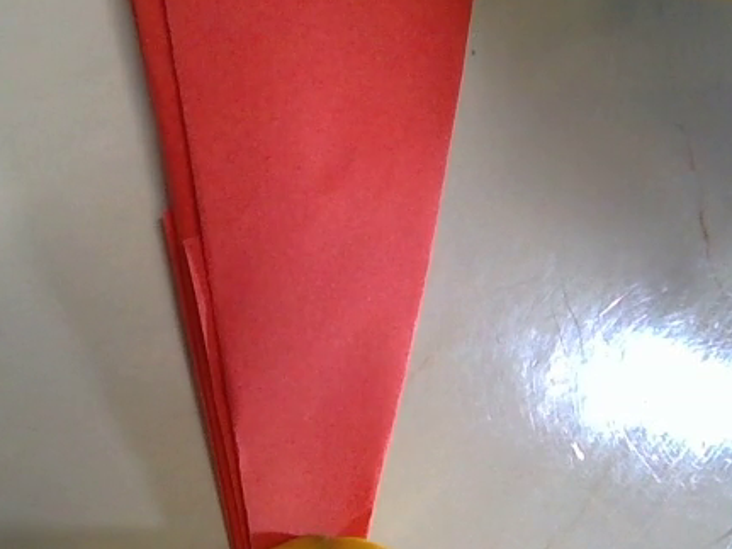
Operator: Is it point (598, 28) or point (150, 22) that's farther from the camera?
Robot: That's point (598, 28).
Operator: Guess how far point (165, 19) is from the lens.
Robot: The depth is 6 cm.
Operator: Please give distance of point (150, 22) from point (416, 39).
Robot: I'd say 4 cm.
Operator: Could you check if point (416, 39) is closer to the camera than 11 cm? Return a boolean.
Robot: true
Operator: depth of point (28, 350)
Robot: 6 cm or so.
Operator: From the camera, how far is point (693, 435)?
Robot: The depth is 18 cm.
